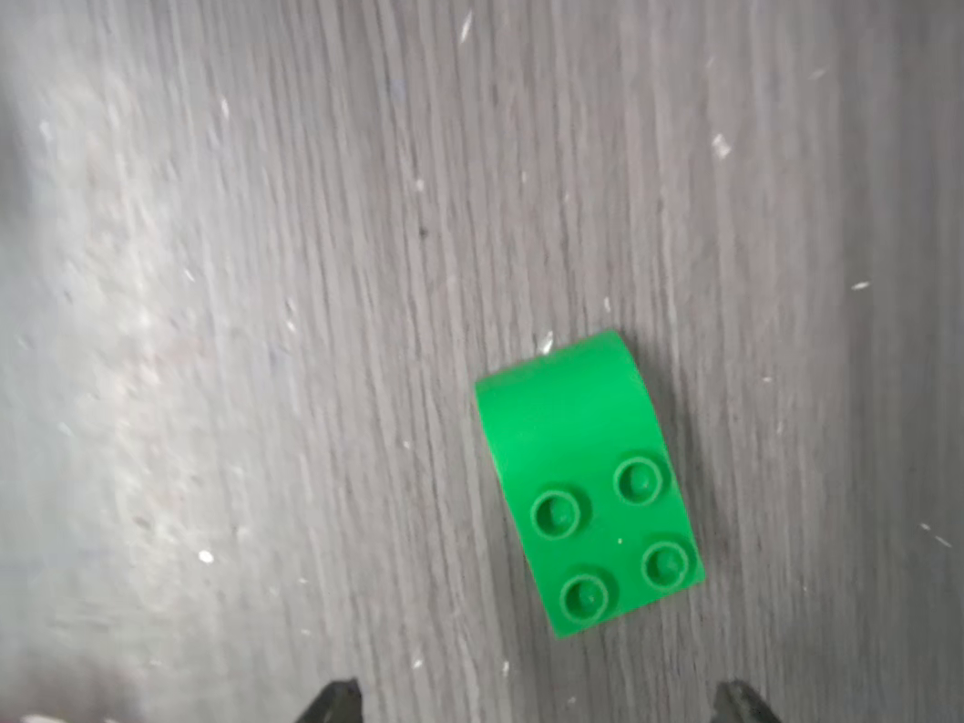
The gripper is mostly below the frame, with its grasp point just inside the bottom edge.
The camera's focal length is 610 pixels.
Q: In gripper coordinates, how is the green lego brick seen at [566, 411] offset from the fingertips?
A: right 2 millimetres, up 29 millimetres, forward 35 millimetres
